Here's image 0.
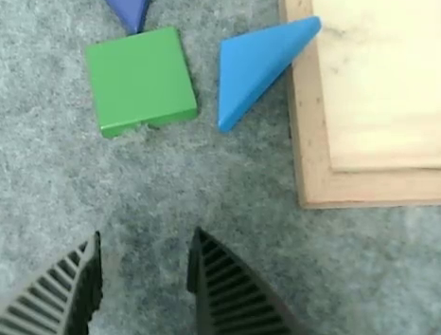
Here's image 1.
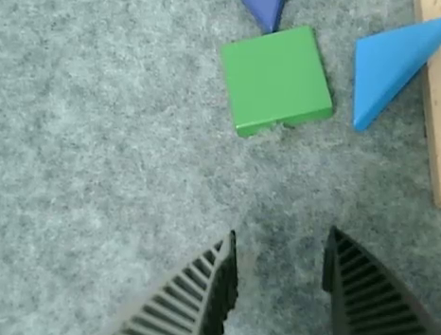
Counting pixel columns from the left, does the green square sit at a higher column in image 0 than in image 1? no
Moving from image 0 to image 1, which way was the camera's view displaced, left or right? left
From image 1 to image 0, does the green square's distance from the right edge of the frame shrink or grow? grow
